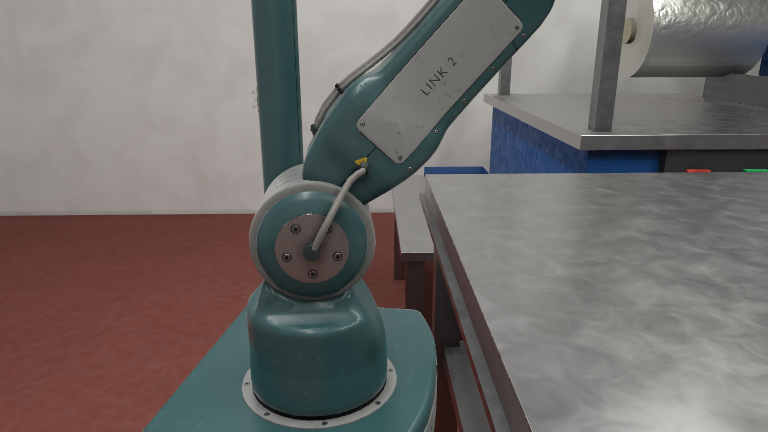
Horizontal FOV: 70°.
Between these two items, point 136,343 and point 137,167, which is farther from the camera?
point 137,167

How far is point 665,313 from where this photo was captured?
2.257ft

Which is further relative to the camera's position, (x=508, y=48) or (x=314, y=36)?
(x=314, y=36)

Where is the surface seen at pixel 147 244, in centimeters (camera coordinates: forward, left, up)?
(342.0, 148.1, -17.8)

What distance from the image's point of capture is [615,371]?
1.856 feet

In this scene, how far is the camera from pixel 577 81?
380.6cm

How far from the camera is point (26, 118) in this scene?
3.804m

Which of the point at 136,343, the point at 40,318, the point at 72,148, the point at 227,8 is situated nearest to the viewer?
the point at 136,343

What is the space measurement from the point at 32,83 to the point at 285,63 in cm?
392.3

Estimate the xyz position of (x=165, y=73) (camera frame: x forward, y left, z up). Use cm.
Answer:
(373.4, 149.4, 97.4)

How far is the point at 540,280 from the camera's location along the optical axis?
2.577ft

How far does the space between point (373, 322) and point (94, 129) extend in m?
3.935

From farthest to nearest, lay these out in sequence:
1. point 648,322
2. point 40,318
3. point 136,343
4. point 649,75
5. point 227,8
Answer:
1. point 227,8
2. point 649,75
3. point 40,318
4. point 136,343
5. point 648,322

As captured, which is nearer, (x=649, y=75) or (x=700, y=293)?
(x=700, y=293)

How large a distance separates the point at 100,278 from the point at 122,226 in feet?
3.048

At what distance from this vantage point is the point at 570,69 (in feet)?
12.406

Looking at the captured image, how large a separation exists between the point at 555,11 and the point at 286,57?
3.495 m

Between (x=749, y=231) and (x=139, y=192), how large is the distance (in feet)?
12.678

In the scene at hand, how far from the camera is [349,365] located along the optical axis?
521 mm

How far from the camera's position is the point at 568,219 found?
1061 mm

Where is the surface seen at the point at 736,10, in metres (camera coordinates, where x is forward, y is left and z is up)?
(2.451, -1.582, 0.922)

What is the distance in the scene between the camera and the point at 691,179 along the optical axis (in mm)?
1374

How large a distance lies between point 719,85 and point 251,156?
9.478 ft
